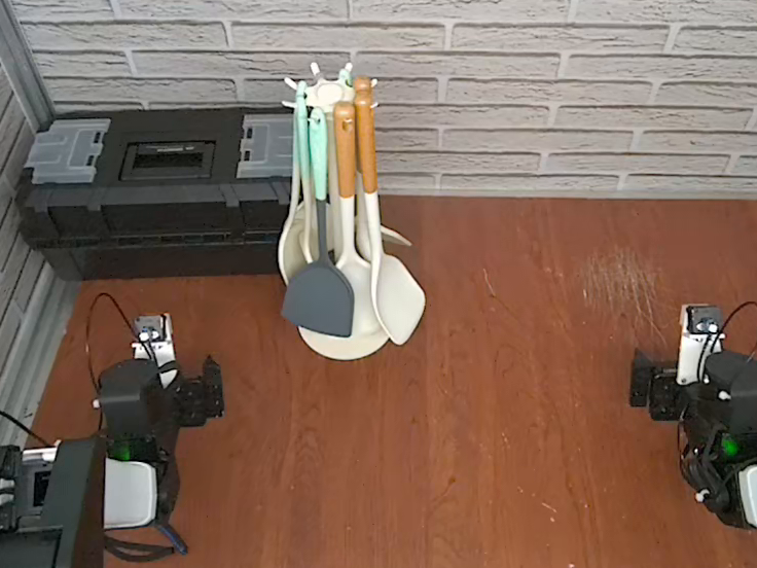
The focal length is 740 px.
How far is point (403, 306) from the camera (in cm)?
96.8
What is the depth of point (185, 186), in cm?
99.7
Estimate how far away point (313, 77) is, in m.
0.780
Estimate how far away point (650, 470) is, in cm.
93.3
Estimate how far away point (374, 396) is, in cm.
99.3
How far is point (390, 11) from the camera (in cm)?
102.1
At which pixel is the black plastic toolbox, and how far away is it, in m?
(102, 194), 0.985 m
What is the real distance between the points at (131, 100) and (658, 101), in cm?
80.2
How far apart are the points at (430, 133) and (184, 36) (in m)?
0.392
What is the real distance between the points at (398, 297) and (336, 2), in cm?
40.8
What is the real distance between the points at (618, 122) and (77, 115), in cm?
83.4
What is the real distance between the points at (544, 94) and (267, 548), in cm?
74.7
